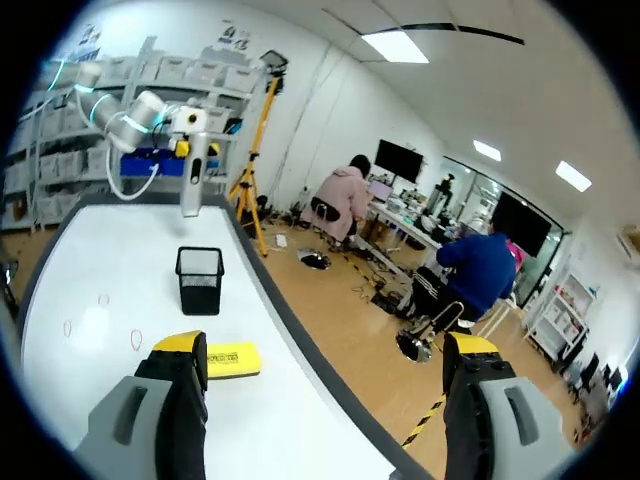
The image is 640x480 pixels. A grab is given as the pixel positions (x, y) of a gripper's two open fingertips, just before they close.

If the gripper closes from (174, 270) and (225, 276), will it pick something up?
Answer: Yes

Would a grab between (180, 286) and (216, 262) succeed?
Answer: No

